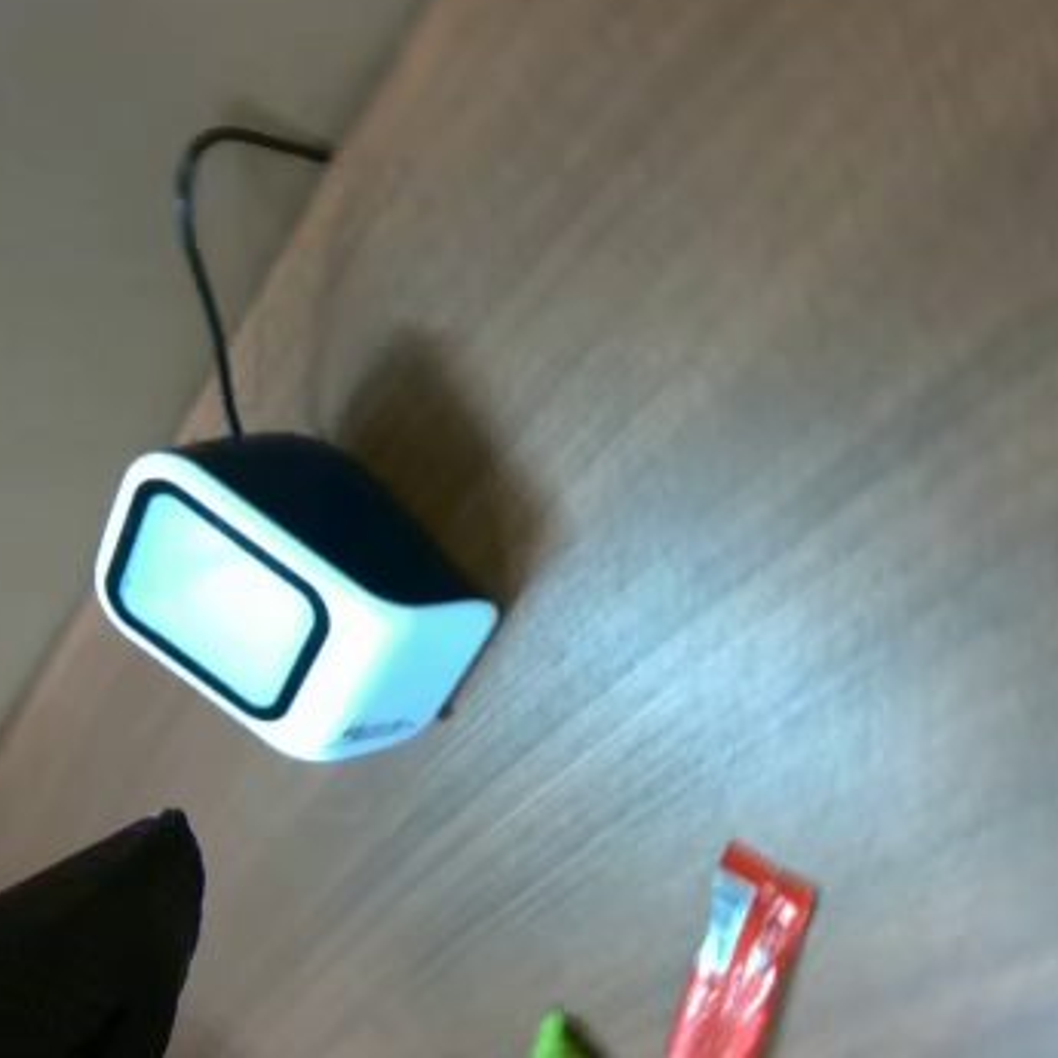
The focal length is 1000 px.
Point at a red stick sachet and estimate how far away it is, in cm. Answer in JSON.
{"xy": [737, 952], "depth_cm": 34.8}
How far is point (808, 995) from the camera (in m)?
0.335
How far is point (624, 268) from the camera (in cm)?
33.0
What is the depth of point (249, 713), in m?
0.368
